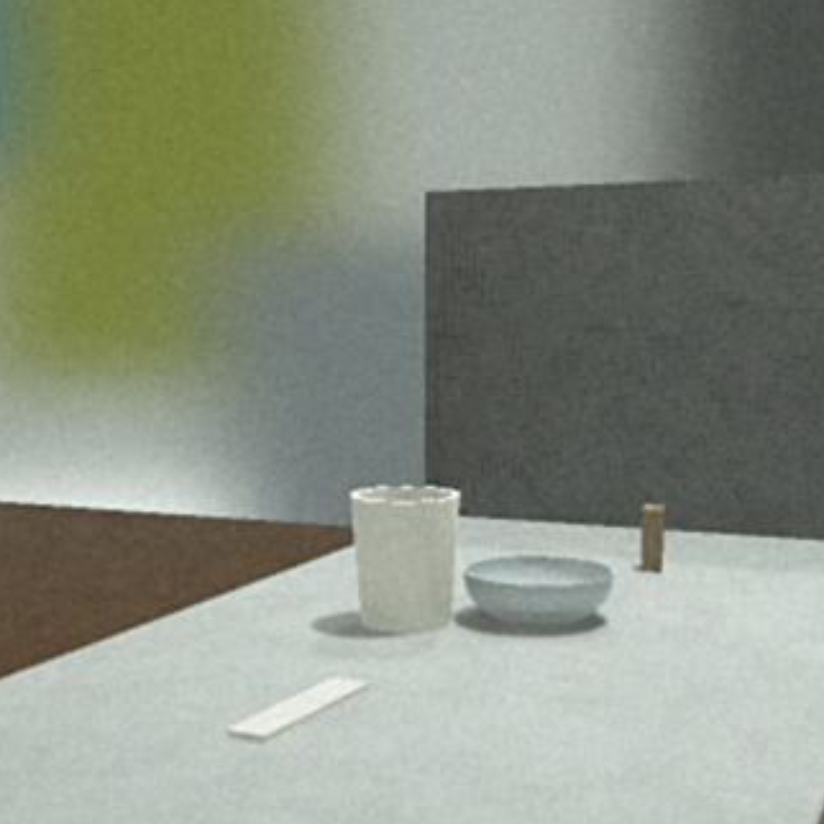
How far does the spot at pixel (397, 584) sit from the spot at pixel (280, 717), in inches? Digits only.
9.5
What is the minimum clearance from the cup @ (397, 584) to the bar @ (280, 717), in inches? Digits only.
5.8
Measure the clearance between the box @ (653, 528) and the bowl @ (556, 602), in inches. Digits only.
6.2
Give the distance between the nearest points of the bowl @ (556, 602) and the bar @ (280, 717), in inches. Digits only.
7.3
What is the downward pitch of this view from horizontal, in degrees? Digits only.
5
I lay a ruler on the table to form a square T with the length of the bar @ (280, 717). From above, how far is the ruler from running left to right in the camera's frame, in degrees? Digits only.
28
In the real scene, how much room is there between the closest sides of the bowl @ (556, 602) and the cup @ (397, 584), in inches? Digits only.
0.3
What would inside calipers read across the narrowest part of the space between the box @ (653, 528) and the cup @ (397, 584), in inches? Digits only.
10.2
